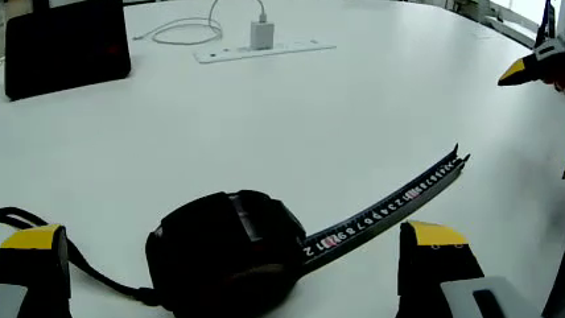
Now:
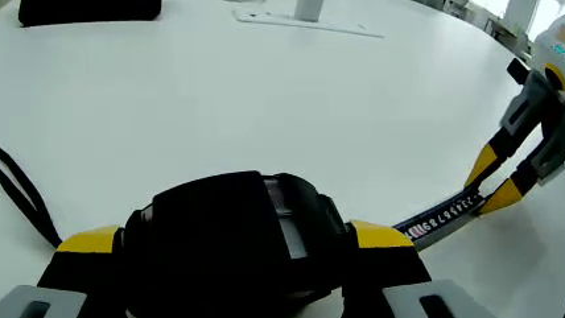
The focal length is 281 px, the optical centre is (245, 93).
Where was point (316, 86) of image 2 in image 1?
[277, 109]
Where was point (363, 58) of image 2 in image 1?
[319, 72]
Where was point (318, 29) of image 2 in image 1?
[275, 54]
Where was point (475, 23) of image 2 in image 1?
[435, 1]
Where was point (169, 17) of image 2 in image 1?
[139, 72]
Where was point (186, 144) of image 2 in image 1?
[177, 181]
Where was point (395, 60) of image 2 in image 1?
[350, 66]
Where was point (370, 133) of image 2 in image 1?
[330, 141]
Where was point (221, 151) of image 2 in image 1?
[205, 181]
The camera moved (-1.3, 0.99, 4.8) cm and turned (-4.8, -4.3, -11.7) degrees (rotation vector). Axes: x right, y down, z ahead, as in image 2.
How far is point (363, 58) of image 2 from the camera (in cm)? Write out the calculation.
Same point in image 1: (319, 72)
Lens distortion: too large to triangulate
Depth: about 38.9 cm
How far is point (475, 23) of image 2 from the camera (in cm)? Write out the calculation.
Same point in image 1: (435, 1)
Lens distortion: too large to triangulate
Depth: about 396.0 cm
